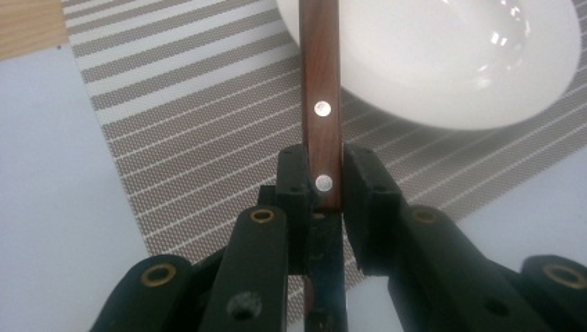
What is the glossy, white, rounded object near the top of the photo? It looks like a white plate or shallow dish.
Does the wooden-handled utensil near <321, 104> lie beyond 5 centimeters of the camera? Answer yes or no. Yes
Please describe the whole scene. A black gripper is holding a brown wooden handle with two shiny rivets. Beneath it is a striped woven placemat with a white dish on it, all resting on a pale surface. A bit of light wood shows in the upper left corner.
